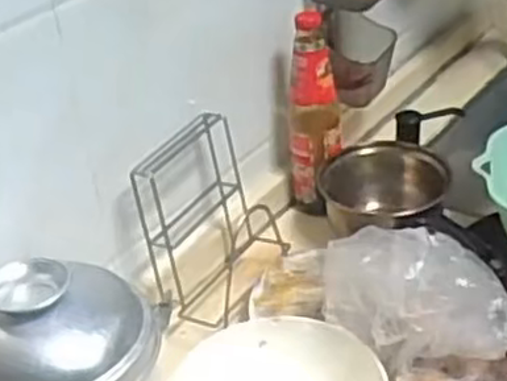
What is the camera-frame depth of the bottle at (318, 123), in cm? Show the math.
Opposite edges: (313, 7), (313, 214)
True span parallel to the image plane ≈ 27.0 cm
Apparent span = 214 - 7 = 207 px
Focal length ≈ 860 px
Depth = focal length · true span / apparent span = 860 · 27.0 / 207 = 112.2 cm
